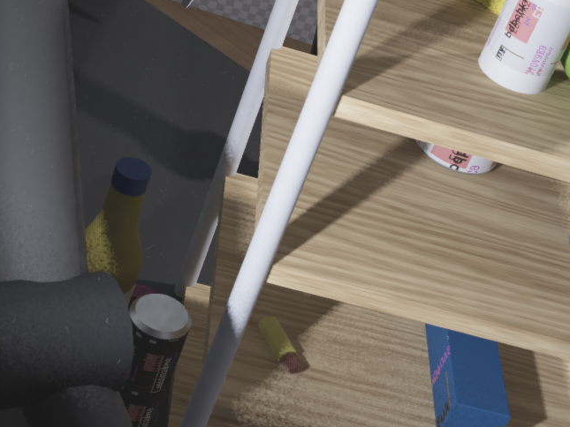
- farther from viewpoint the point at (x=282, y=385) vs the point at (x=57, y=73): The point at (x=282, y=385)
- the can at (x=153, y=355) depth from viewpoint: 103.6 cm
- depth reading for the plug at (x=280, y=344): 99.8 cm
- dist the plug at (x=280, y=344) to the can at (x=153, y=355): 11.3 cm
